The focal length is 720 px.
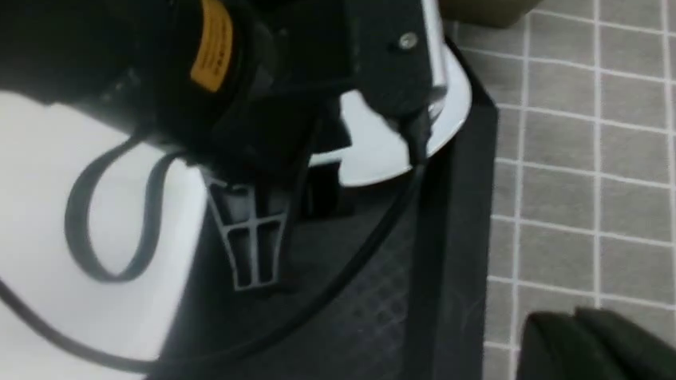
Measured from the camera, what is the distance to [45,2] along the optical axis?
185mm

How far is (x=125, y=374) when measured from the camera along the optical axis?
377mm

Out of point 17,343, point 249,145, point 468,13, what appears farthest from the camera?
point 468,13

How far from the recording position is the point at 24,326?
39.0cm

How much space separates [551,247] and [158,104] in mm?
286

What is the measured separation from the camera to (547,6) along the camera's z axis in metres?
0.512

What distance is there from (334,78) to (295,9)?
1.20 inches

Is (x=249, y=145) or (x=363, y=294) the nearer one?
(x=249, y=145)

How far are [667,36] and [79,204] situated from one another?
1.332 feet

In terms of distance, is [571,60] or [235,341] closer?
[235,341]

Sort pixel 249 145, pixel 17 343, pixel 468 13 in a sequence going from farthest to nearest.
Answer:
pixel 468 13 > pixel 17 343 > pixel 249 145

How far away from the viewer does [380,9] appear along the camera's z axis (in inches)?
9.78

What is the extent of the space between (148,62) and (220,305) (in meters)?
0.212

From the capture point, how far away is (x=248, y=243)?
0.295 meters

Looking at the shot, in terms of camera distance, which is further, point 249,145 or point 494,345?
point 494,345

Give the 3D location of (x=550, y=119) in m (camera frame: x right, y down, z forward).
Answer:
(0.137, -0.046, 0.476)

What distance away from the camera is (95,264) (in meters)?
0.407

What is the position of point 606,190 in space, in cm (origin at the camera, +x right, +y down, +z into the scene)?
(16.6, 0.0, 45.9)

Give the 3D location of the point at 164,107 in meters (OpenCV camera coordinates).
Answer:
(-0.057, -0.027, 0.234)

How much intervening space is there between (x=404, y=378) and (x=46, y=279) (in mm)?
206

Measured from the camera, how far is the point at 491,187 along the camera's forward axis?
1.383 feet

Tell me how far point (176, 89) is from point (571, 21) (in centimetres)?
35.8

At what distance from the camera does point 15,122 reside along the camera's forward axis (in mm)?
437
